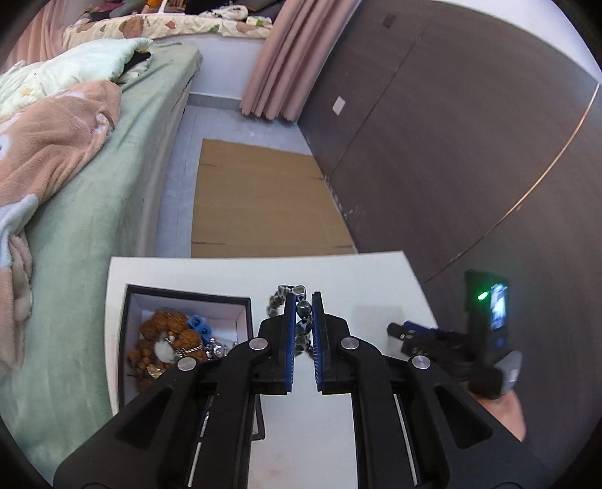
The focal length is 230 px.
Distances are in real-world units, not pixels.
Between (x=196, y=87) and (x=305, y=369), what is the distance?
1.69 metres

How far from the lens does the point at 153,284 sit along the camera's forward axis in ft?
0.67

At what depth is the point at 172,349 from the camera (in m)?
0.15

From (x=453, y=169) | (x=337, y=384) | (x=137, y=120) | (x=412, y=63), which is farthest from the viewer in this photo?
(x=412, y=63)

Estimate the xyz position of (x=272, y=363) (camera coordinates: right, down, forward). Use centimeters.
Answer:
(-1.0, 4.2, 7.2)

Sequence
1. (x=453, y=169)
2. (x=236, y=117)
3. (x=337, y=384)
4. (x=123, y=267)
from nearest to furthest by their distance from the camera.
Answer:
(x=337, y=384), (x=123, y=267), (x=453, y=169), (x=236, y=117)

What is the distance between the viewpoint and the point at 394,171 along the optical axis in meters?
0.85

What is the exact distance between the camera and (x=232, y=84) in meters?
1.27

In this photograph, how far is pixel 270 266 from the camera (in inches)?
10.98

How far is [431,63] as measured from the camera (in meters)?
0.60

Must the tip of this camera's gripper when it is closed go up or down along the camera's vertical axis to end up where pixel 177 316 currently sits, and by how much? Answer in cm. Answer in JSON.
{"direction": "down", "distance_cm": 2.8}

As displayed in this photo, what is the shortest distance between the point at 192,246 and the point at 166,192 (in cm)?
28.6

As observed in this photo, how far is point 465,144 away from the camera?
1.837 feet

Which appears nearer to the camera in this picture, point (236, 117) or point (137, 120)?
point (137, 120)

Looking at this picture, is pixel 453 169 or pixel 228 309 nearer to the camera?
pixel 228 309

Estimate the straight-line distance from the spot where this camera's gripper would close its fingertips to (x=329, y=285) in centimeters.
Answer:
17.2

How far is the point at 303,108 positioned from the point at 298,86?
0.24 meters

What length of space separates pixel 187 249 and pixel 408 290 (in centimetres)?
68.5

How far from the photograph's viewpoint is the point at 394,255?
1.263 ft

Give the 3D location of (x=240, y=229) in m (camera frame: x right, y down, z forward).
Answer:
(-0.233, -0.046, 0.868)

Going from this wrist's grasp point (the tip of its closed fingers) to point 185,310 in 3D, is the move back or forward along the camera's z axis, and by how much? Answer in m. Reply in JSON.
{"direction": "forward", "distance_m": 0.048}

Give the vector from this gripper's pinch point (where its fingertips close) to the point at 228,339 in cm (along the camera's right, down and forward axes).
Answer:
(-7.2, 6.2, 7.5)

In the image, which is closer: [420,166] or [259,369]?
[259,369]

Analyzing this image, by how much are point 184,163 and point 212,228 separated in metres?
0.41

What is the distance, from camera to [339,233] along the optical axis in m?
1.07

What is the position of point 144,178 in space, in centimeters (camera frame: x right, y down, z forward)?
(-31.5, -12.6, 37.5)

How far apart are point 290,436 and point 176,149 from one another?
1220 millimetres
